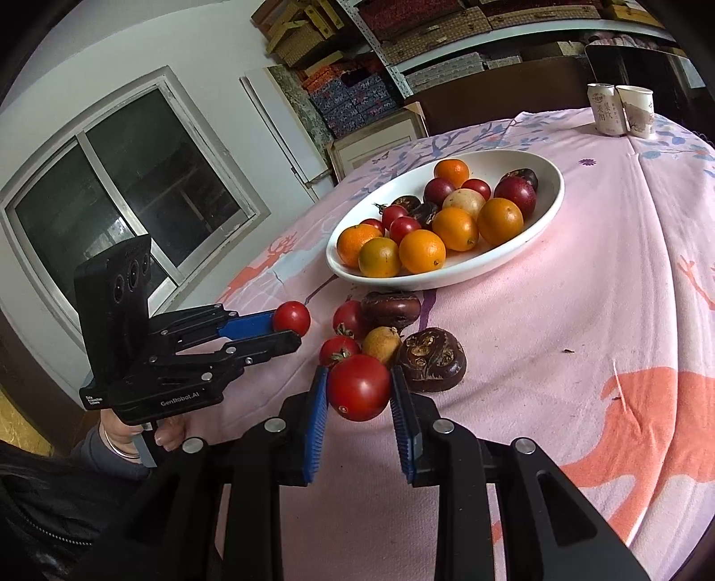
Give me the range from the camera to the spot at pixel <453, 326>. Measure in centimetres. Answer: 17.9 cm
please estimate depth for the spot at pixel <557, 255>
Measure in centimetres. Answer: 16.8 cm
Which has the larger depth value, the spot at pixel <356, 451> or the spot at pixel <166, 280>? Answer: The spot at pixel <166, 280>
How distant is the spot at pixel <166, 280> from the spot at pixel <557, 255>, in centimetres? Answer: 145.8 cm
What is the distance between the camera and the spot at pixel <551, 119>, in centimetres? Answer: 37.6 cm
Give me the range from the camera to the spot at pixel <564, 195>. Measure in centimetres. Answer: 20.7 cm
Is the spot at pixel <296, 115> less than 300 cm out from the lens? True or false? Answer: True
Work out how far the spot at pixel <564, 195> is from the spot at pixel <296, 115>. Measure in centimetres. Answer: 167.5 cm
